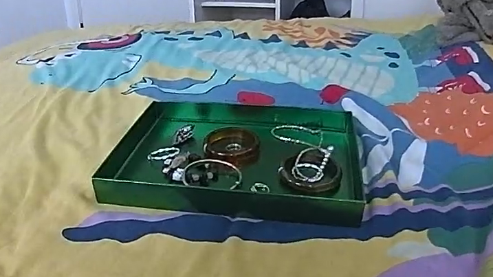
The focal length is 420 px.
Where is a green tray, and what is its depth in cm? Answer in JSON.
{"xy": [133, 183], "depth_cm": 45.7}
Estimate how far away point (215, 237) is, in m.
0.423
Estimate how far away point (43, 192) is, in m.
0.508
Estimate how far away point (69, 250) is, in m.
0.419
